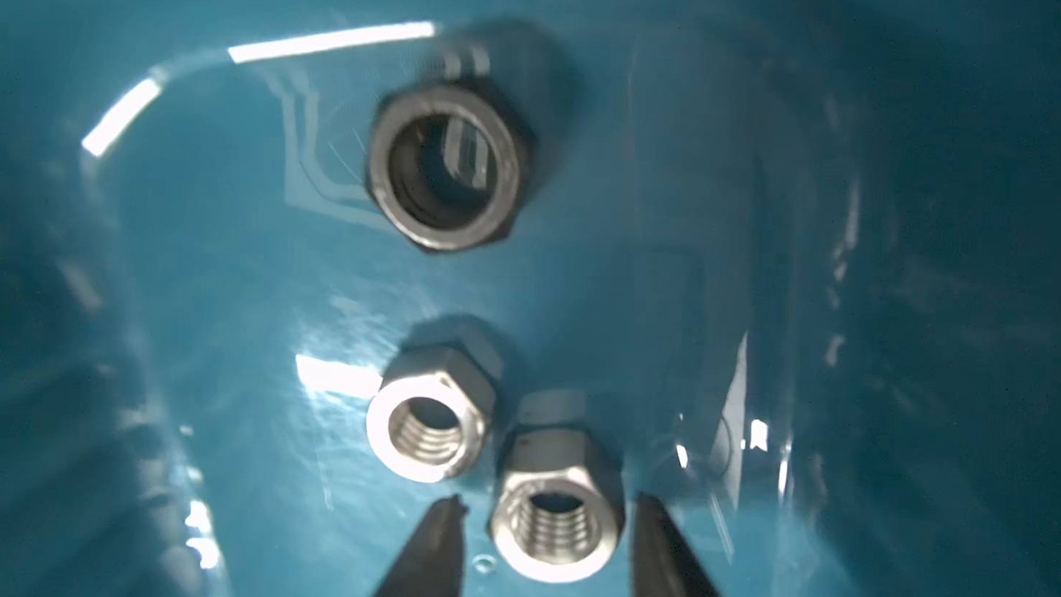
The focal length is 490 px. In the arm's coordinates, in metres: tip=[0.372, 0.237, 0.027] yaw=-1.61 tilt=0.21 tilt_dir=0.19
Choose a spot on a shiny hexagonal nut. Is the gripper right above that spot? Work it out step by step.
Shiny hexagonal nut: pixel (550, 467)
Where the gripper would land: (556, 525)
Error right in the image ≈ -0.002 m
Error up in the image ≈ 0.014 m
Image right, in the arm's axes = (cos(yaw), sin(yaw)) = (cos(-1.61), sin(-1.61)) = (-0.039, -0.999)
Image up, in the arm's axes = (-sin(yaw), cos(yaw)) = (0.999, -0.039)
Move = error right × image right + error up × image up = -0.002 × (-0.039, -0.999) + 0.014 × (0.999, -0.039) = (0.014, 0.001) m
Target = tip + move = (0.372, 0.237) + (0.014, 0.001) = (0.386, 0.238) m
Length of the move = √(0.014² + 0.001²) = 0.014 m
Lined up (within 0.02 m)? 0.014 < 0.02, so yes
